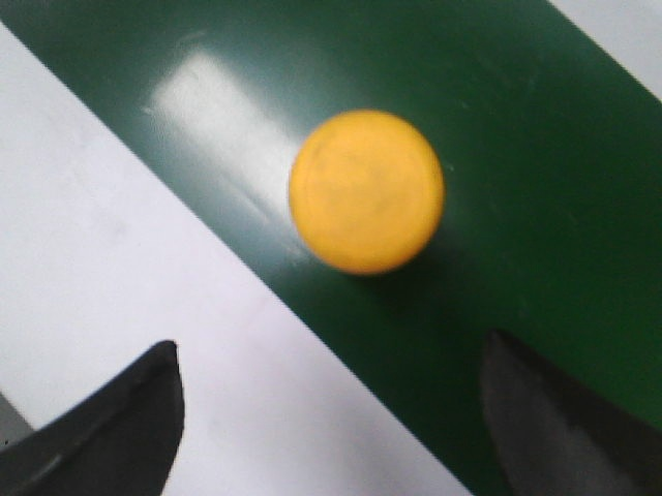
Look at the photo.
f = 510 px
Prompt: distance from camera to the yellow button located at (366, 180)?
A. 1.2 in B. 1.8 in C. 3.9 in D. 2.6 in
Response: C

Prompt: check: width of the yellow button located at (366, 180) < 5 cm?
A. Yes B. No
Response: A

